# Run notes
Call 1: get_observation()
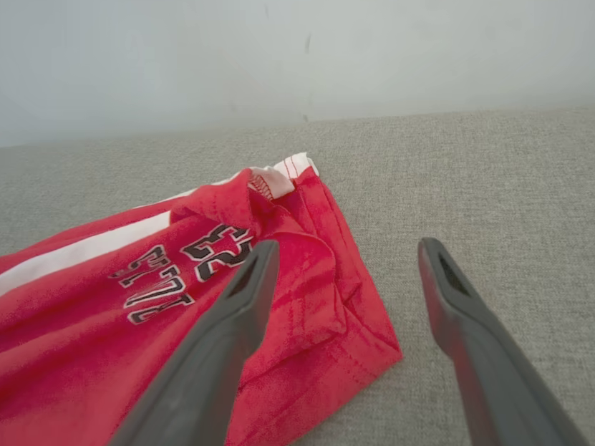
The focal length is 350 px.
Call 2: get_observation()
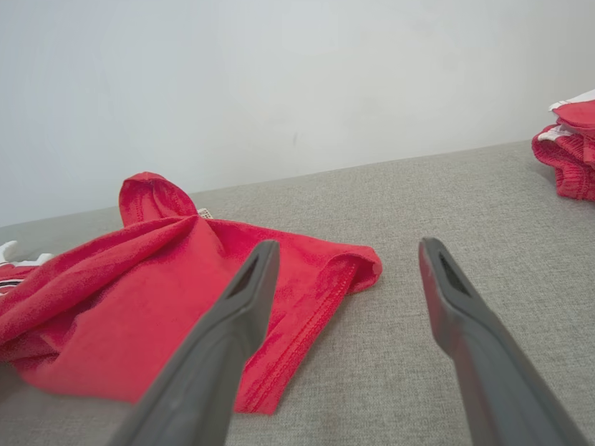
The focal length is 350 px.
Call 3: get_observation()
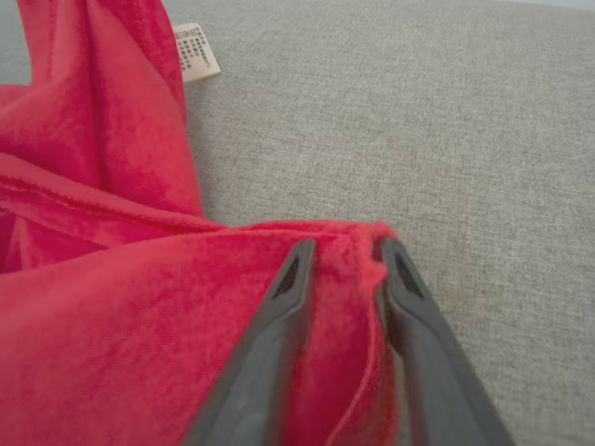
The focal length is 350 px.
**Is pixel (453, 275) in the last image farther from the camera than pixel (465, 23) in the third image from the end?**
no

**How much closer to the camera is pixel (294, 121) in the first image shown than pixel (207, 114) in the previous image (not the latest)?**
14.8 cm

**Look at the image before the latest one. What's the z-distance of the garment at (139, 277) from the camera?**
21.3 cm

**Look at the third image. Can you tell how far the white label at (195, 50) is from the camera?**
18.8 cm

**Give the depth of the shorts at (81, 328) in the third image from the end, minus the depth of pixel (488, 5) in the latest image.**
-4.9 cm

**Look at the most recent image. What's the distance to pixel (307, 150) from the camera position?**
13.9 cm

